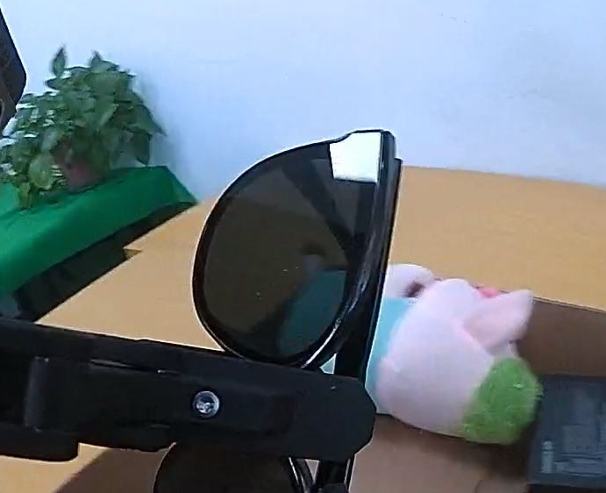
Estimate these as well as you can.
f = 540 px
- Identify whichever of point (191, 172) and point (473, 236) lies farther from the camera.
= point (191, 172)
- What's the distance from my viewpoint to point (506, 417)? Report lengths in inches. Digits only.
= 12.3
- Depth of point (4, 94) from the viewer? Report lengths in inches. Digits only.
= 4.7
- Find the distance between point (480, 323) and the camera. Report lengths in inches. Digits only.
= 12.8
- Point (539, 403) and point (495, 114): which is further from the camera?
= point (495, 114)
